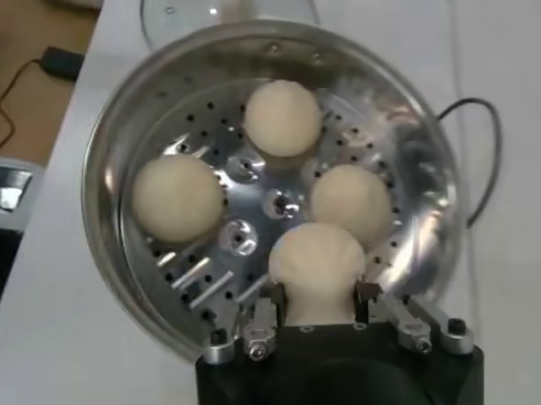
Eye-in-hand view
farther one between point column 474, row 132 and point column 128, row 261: Point column 474, row 132.
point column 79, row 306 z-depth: 44 cm.
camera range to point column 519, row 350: 47 cm.
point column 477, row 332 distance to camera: 47 cm.
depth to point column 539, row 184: 56 cm.
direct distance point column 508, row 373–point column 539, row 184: 31 cm.
